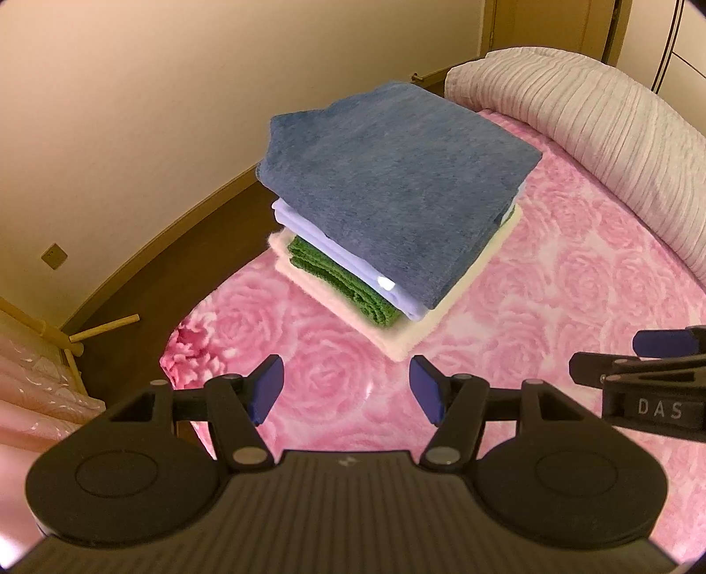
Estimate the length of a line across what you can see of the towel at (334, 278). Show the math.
Physical span ≈ 14.8 cm
Edge pixels: (288, 245), (394, 321)
Span in pixels = √((394 - 288)² + (321 - 245)²) = 130 px
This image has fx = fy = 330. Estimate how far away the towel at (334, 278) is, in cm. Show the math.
Depth = focal length × physical span / span in pixels = 330 × 14.8 / 130 = 37.6 cm
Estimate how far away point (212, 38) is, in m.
0.791
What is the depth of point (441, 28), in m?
1.365
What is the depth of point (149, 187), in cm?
102.4
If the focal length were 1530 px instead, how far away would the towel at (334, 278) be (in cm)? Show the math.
Depth = focal length × physical span / span in pixels = 1530 × 14.8 / 130 = 174.2 cm
